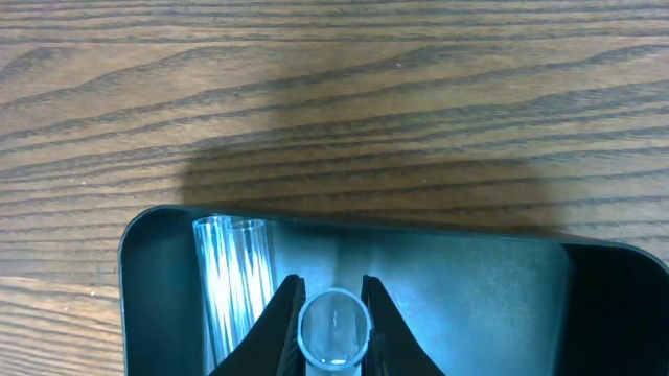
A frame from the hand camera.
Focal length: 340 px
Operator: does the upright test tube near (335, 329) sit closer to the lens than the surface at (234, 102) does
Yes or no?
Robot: yes
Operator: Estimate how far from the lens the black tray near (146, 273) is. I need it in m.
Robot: 0.136m
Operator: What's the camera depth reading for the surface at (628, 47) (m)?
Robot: 0.132m
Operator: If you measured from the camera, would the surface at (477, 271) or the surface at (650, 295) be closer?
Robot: the surface at (650, 295)
